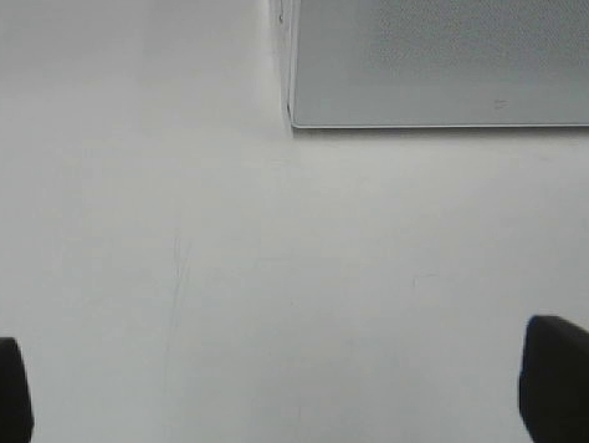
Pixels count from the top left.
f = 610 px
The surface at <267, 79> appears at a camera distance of 23.2 inches.
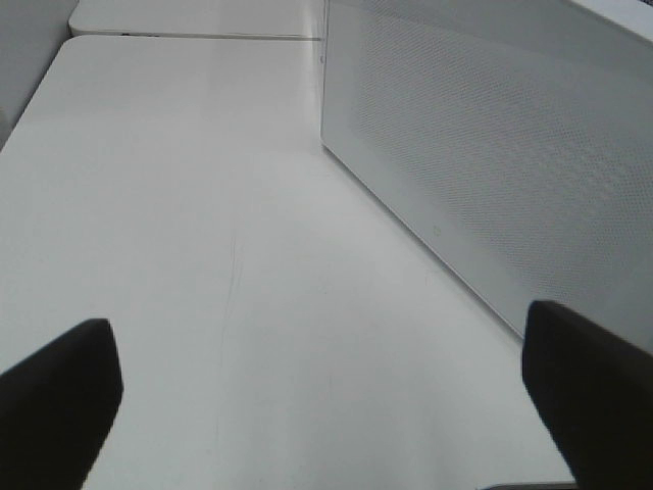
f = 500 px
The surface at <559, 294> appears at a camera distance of 13.7 inches.
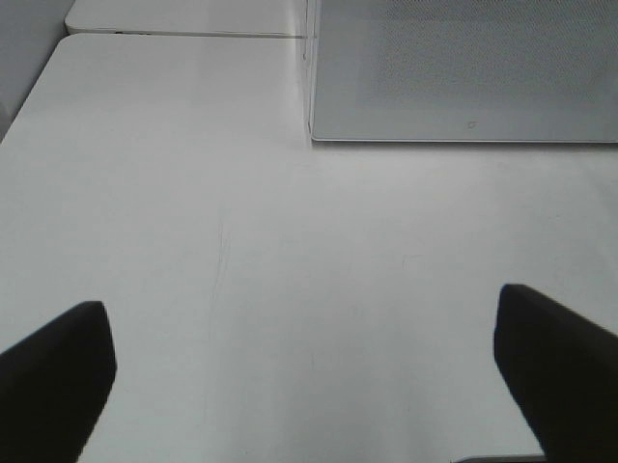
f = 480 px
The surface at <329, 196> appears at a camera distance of 19.5 inches.
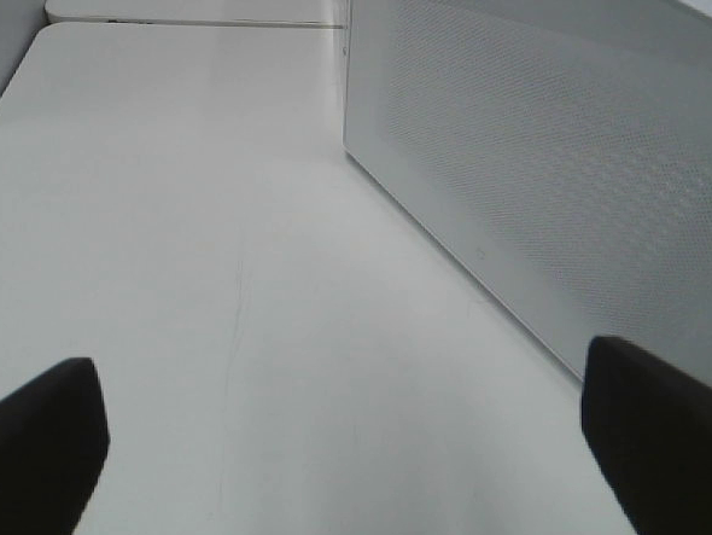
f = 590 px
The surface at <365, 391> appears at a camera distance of 15.6 inches.
